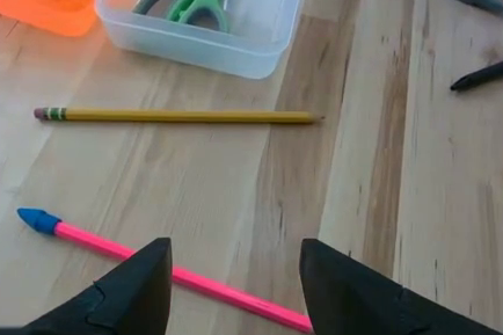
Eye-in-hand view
When swapping the black pen near [502, 68] and the pink pen near [46, 224], which object travels toward the left of the frame: the black pen near [502, 68] or the pink pen near [46, 224]? -> the black pen
If the black pen near [502, 68] got shoved away from the pink pen near [46, 224], would it move to the right from the camera's view? -> yes
